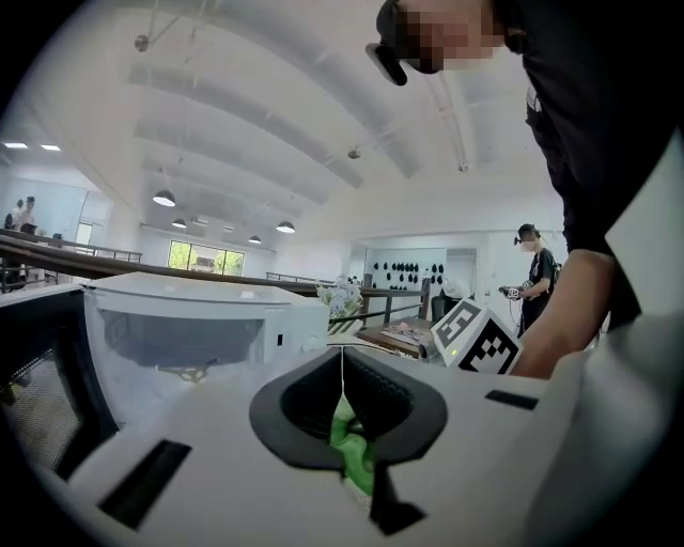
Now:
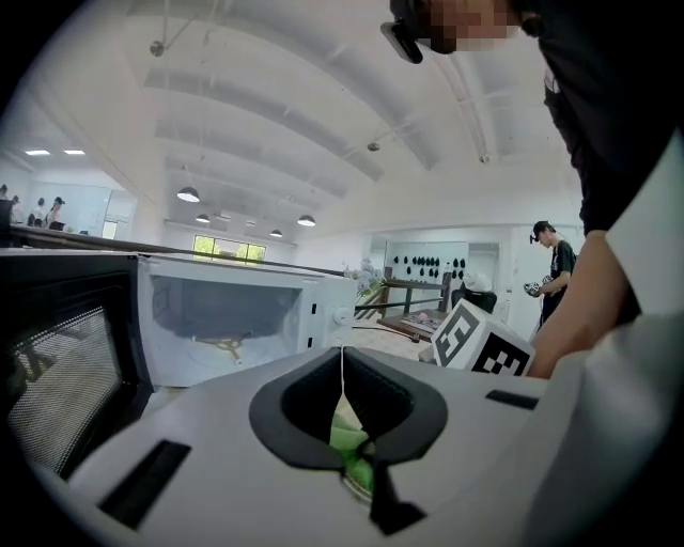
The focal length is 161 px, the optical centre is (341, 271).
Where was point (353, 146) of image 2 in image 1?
[334, 153]
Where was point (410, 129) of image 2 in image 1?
[391, 137]
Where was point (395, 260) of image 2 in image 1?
[375, 266]
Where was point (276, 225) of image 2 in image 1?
[254, 232]
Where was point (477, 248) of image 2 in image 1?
[454, 253]
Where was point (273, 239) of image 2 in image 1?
[251, 246]
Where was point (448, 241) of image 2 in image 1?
[427, 248]
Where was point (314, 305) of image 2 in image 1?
[280, 335]
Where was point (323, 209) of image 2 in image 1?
[303, 216]
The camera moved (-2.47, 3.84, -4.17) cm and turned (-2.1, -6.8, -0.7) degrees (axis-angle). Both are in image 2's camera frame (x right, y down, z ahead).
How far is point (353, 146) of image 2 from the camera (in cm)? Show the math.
Same point in image 1: (334, 153)
Lens distortion: too large to triangulate
Depth by eye ~ 285.4 cm
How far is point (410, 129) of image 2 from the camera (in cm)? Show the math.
Same point in image 1: (391, 137)
Lens distortion: too large to triangulate
Depth by eye ~ 204.0 cm
